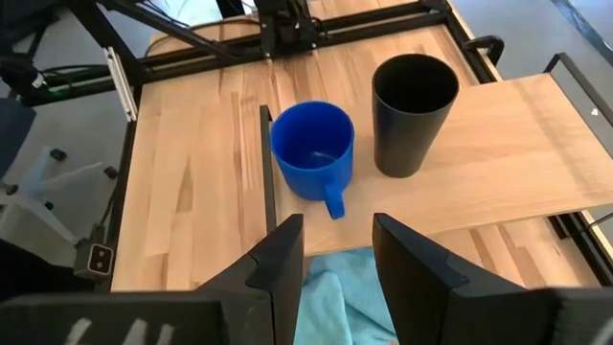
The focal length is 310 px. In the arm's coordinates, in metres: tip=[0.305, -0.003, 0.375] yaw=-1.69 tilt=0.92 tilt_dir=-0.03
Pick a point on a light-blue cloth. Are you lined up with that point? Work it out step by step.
Light-blue cloth: at (330, 287)
Going straight down, the gripper lands at: (354, 330)
Error right in the image: about -0.028 m
Error up in the image: about 0.051 m
Image right, in the arm's axes = (cos(yaw), sin(yaw)) = (cos(-1.69), sin(-1.69)) = (-0.119, -0.993)
Image up, in the arm's axes = (-sin(yaw), cos(yaw)) = (0.993, -0.119)
Move = error right * image right + error up * image up = -0.028 * (-0.119, -0.993) + 0.051 * (0.993, -0.119) = (0.054, 0.022) m
Goal = tip + move = (0.305, -0.003) + (0.054, 0.022) = (0.359, 0.019) m
Distance to move = sqrt(0.054^2 + 0.022^2) = 0.058 m
Lined up (within 0.02 m)? 0.058 >= 0.02, so no
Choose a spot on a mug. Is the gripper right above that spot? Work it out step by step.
Mug: at (311, 148)
Going straight down, the gripper lands at: (354, 330)
Error right in the image: about -0.037 m
Error up in the image: about 0.189 m
Image right, in the arm's axes = (cos(yaw), sin(yaw)) = (cos(-1.69), sin(-1.69)) = (-0.119, -0.993)
Image up, in the arm's axes = (-sin(yaw), cos(yaw)) = (0.993, -0.119)
Move = error right * image right + error up * image up = -0.037 * (-0.119, -0.993) + 0.189 * (0.993, -0.119) = (0.192, 0.014) m
Goal = tip + move = (0.305, -0.003) + (0.192, 0.014) = (0.497, 0.011) m
Distance to move = sqrt(0.192^2 + 0.014^2) = 0.193 m
Lined up (within 0.02 m)? 0.193 >= 0.02, so no
